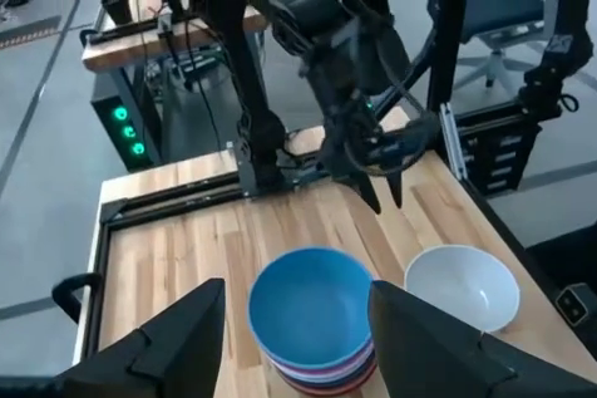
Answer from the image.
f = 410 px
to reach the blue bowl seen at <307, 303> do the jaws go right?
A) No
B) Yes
B

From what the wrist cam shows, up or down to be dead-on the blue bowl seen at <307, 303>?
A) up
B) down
B

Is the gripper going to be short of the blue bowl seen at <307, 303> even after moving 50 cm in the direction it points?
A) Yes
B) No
B

